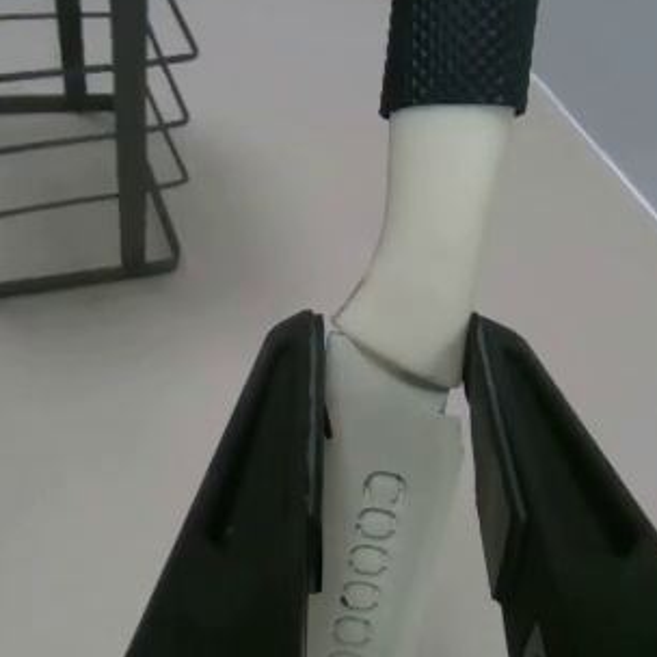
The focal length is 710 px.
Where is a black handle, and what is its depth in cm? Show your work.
Position in the image: (461, 37)
Endpoints: (390, 43), (532, 43)
Apparent size = 532 - 390 = 142 px
Real size ≈ 2.2 cm
Distance = focal length * real size / apparent size = 710 * 2.2 / 142 = 11.0 cm
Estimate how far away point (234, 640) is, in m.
0.070
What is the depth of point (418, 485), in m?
0.123
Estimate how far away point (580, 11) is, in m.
0.552
